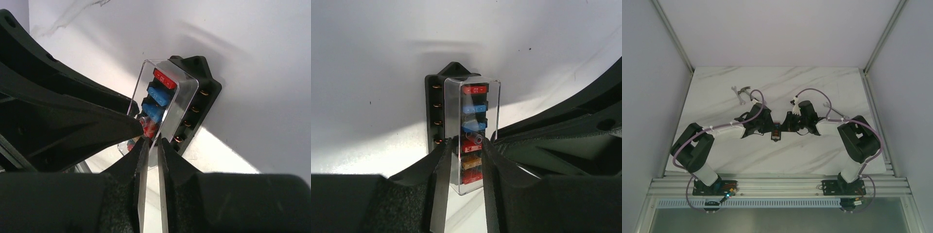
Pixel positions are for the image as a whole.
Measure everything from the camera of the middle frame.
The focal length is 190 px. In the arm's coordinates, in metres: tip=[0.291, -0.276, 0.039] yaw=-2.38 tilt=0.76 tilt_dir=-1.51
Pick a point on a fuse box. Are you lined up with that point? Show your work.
Fuse box: at (474, 104)
Where the gripper would land if lowered straight down: (458, 140)
Error right in the image ≈ 0.013 m
Error up in the image ≈ 0.028 m
Image right, in the arm's axes = (cos(yaw), sin(yaw)) = (cos(-2.38), sin(-2.38)) = (-0.724, -0.690)
Image up, in the arm's axes = (-sin(yaw), cos(yaw)) = (0.690, -0.724)
Move = error right * image right + error up * image up = 0.013 * (-0.724, -0.690) + 0.028 * (0.690, -0.724) = (0.010, -0.029) m
Target = tip + move = (0.291, -0.276) + (0.010, -0.029) = (0.301, -0.305) m
Distance to move = sqrt(0.010^2 + (-0.029)^2) = 0.031 m
Lined up (within 0.02 m)? 0.031 >= 0.02, so no
